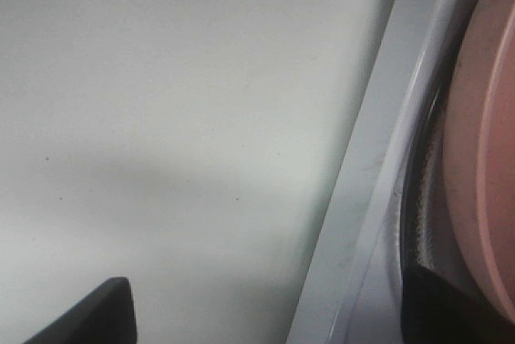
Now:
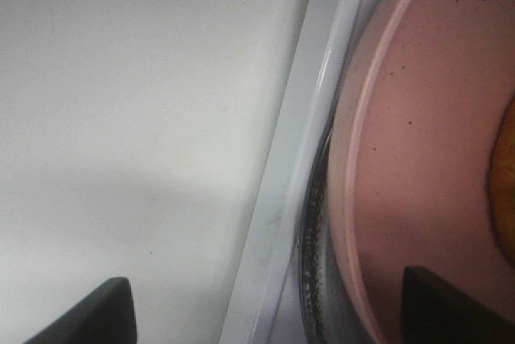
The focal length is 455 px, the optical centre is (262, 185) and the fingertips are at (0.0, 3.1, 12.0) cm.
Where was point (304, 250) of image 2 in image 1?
[407, 194]
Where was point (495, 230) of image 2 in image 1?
out of view
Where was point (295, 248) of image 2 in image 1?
[396, 192]
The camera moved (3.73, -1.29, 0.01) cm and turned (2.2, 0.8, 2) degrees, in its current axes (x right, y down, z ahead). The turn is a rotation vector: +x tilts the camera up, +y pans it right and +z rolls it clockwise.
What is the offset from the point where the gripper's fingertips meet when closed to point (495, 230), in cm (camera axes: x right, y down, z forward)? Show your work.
Same point in image 1: out of view, so can't triangulate
Estimated depth ≈ 18.5 cm
Right of the camera = (x − centre x) × depth / focal length = (495 − 262) × 18.5 / 455 = 9.5 cm
Down from the camera = (y − centre y) × depth / focal length = (230 − 185) × 18.5 / 455 = 1.8 cm
From the fingertips = (right, down, depth) − fingertips = (9.5, 1.8, 18.5) − (0.0, 3.1, 12.0) = (9.5, -1.3, 6.5) cm
If I closed now, would that point be between the fingertips? no
